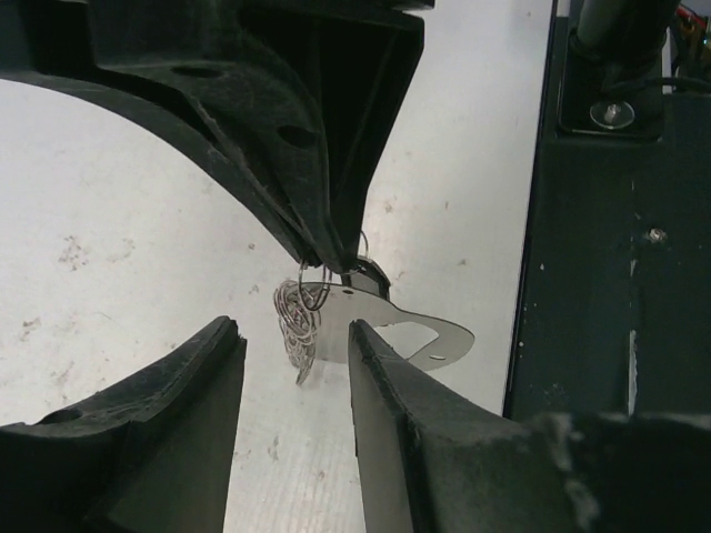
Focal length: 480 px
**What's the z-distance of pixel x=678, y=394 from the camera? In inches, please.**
around 11.4 inches

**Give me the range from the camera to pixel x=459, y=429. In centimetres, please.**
around 6.7 centimetres

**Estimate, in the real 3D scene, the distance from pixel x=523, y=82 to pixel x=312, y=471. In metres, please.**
around 0.351 metres

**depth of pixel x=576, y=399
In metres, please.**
around 0.294 metres

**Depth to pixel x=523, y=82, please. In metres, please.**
around 0.420 metres

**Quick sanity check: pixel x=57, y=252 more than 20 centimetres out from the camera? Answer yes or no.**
yes

